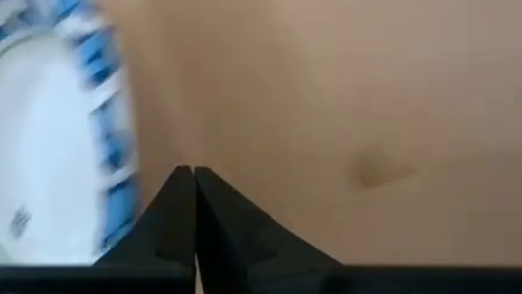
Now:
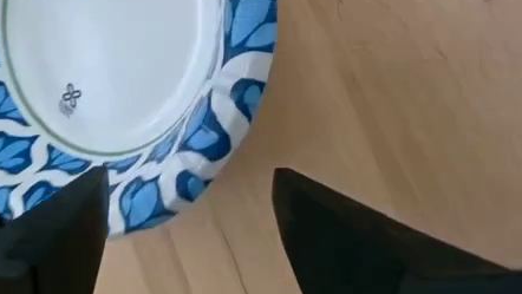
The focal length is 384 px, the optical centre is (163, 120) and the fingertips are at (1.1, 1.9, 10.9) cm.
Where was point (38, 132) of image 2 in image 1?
out of view
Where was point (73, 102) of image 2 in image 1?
[22, 226]
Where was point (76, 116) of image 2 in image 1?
[24, 238]
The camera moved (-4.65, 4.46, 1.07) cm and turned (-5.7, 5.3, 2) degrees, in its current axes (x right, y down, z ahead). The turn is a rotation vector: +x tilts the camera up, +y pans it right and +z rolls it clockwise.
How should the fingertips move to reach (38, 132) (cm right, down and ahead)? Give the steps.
Same point in image 1: out of view, so can't triangulate
Estimated depth ≈ 17.1 cm
Right of the camera = (x − centre x) × depth / focal length = (38 − 163) × 17.1 / 384 = -5.6 cm
Down from the camera = (y − centre y) × depth / focal length = (132 − 120) × 17.1 / 384 = 0.5 cm
Offset = (right, down, depth) − fingertips = (-5.6, 0.5, 17.1) − (1.1, 1.9, 10.9) = (-6.7, -1.4, 6.2) cm
Between the fingers? no
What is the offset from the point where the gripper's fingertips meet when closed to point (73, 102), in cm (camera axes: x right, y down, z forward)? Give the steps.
Same point in image 1: (22, 226)
Lens distortion: small
With the camera's turn undone = (22, 226) rotated by (5.7, -5.3, -2) degrees = (-13, 195)
Shift in y = 195 − 102 = 93 px
Pixels from centre = 195 − 120 = 75 px
Depth = (focal length × move down − pixels from centre × move ahead) / shift = (384 × 4.46 − 75 × 1.07) / 93 = (1712.64 − 80.25) / 93 = 1632.39 / 93 = 17.6 cm
Right of the camera = (x − centre x) × depth / focal length = (73 − 163) × 17.6 / 384 = -4.1 cm
Down from the camera = (y − centre y) × depth / focal length = (102 − 120) × 17.6 / 384 = -0.8 cm
Offset = (right, down, depth) − fingertips = (-4.1, -0.8, 17.6) − (1.1, 1.9, 10.9) = (-5.2, -2.7, 6.7) cm
Between the fingers? no
